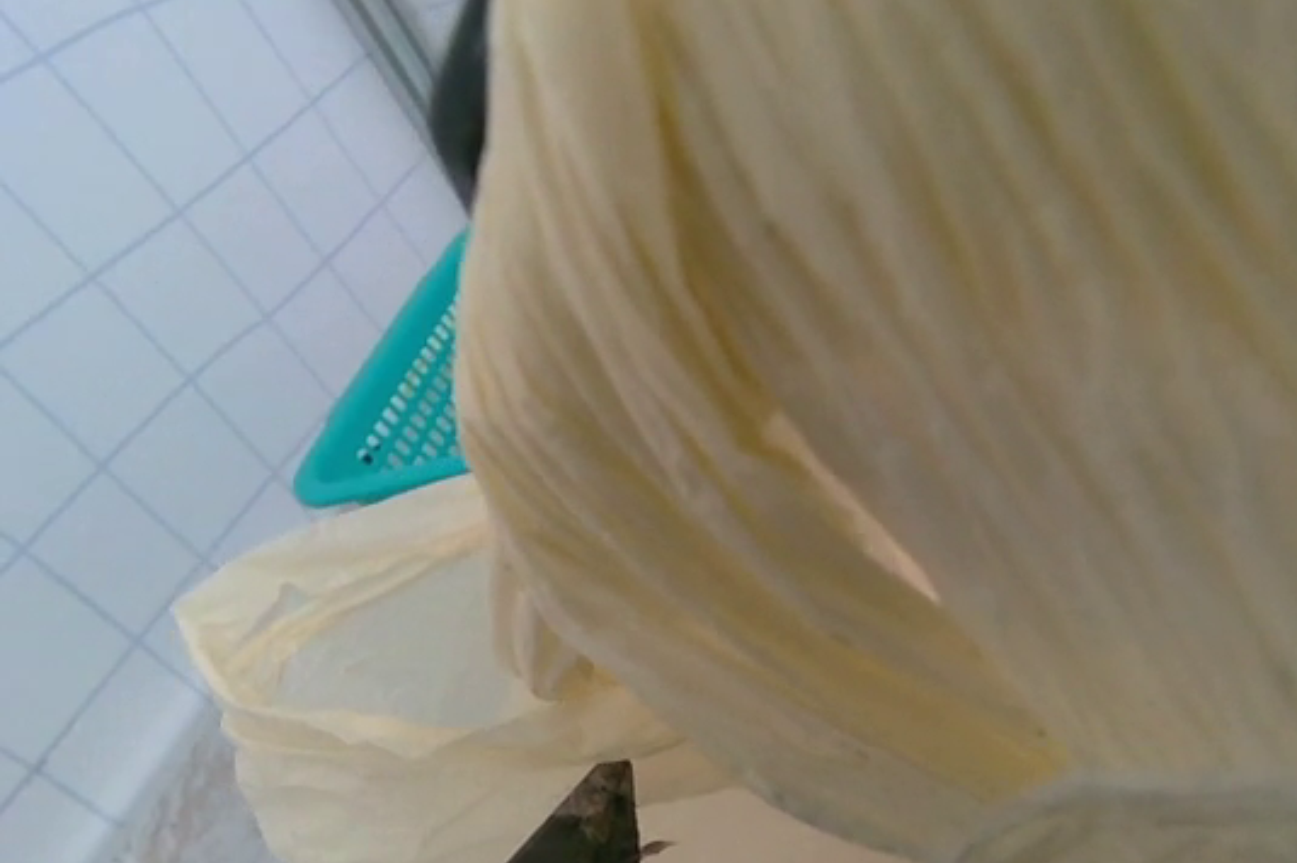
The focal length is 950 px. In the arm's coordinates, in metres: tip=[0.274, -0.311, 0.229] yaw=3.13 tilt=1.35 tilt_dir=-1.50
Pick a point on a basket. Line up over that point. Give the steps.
Basket: pixel (384, 444)
Where the gripper would land: below the picture
Error right in the picture ≈ -0.265 m
Error up in the picture ≈ 0.330 m
Picture right, in the arm's axes = (cos(yaw), sin(yaw)) = (cos(3.13), sin(3.13)) = (-1.000, 0.012)
Picture up, in the arm's axes = (-sin(yaw), cos(yaw)) = (-0.012, -1.000)
Move = error right * picture right + error up * picture up = -0.265 * (-1.000, 0.012) + 0.330 * (-0.012, -1.000) = (0.261, -0.333) m
New position = tip + move = (0.274, -0.311) + (0.261, -0.333) = (0.535, -0.644) m
Length of the move = sqrt(0.261^2 + (-0.333)^2) = 0.423 m
Already lined up (within 0.02 m)? 0.423 >= 0.02, so no
